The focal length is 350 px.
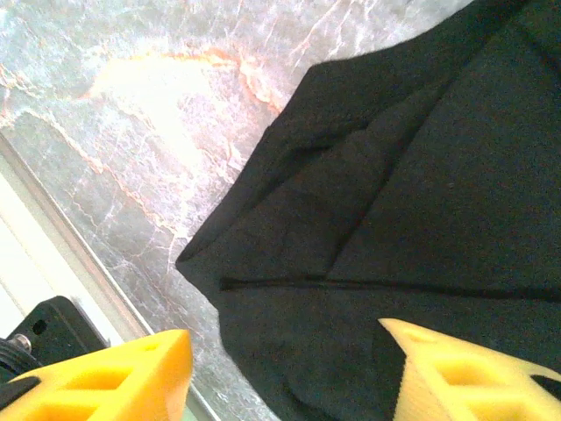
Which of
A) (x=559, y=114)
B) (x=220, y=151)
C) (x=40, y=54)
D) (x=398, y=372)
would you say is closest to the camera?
(x=398, y=372)

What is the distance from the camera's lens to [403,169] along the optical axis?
125mm

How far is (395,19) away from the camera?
0.407 ft

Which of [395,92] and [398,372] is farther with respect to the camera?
[395,92]

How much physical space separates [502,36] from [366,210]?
73mm

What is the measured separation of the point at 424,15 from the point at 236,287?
12.7cm

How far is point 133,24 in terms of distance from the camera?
0.15 meters

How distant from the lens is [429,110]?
12.2 cm

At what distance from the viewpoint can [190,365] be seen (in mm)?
95

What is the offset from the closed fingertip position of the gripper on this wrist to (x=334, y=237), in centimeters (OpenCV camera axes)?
(2.2, -2.5, 4.2)

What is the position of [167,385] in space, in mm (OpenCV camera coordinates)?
(-24, 39, 77)

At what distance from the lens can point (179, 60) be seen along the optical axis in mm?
150

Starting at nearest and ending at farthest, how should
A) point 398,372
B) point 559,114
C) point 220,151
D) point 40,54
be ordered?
point 398,372 < point 559,114 < point 220,151 < point 40,54

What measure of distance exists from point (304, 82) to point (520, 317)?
11.5 cm

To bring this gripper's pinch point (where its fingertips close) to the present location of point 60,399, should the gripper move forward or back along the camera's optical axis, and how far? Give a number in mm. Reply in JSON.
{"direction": "back", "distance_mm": 34}

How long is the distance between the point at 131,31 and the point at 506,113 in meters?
0.16

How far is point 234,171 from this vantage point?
0.486 ft

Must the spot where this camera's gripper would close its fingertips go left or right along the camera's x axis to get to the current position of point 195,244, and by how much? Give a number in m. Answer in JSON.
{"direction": "left", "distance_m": 0.037}

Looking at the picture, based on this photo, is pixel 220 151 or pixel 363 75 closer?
pixel 363 75

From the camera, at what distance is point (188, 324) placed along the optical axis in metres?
0.16

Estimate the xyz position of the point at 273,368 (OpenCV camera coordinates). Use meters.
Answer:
(-0.001, 0.068, 0.147)

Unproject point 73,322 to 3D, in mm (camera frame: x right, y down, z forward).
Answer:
(-106, 58, 178)

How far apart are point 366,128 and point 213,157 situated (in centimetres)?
6.5

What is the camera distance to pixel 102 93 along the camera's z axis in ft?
0.54

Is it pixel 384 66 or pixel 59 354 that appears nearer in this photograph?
pixel 384 66

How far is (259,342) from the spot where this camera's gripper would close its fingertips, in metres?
0.06
